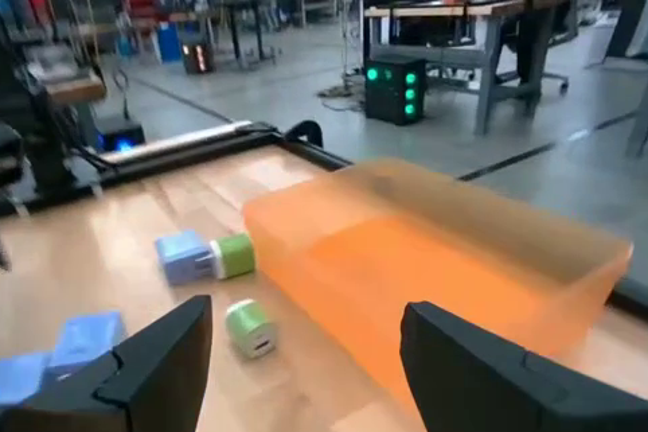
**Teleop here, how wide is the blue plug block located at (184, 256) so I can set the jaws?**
4.9 cm

